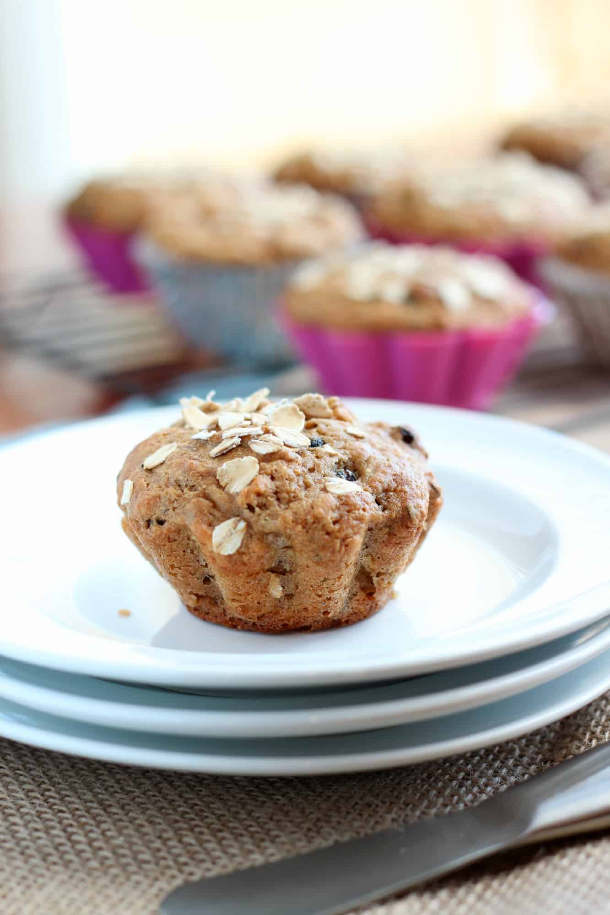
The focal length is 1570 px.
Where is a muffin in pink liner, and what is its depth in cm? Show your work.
Location: (413, 324)
Opposite edges: (283, 314), (536, 331)
Span in pixels = sqrt((536 - 283)**2 + (331 - 314)**2) = 254 px
Real span ~ 7.5 cm
Depth = focal length * real span / span in pixels = 1570 * 7.5 / 254 = 46.4 cm
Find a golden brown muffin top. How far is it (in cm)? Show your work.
Location: (274, 467)
Opposite edges: (120, 473), (425, 465)
Span in pixels = sqrt((425 - 120)**2 + (473 - 465)**2) = 305 px
Real span ~ 5.9 cm
Depth = focal length * real span / span in pixels = 1570 * 5.9 / 305 = 30.4 cm
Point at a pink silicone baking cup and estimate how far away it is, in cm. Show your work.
Location: (419, 359)
Opposite edges: (306, 361), (524, 354)
Span in pixels = sqrt((524 - 306)**2 + (361 - 354)**2) = 218 px
Real span ~ 6.4 cm
Depth = focal length * real span / span in pixels = 1570 * 6.4 / 218 = 46.1 cm
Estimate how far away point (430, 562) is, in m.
0.32
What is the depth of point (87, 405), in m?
0.49
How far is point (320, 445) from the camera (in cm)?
30.8
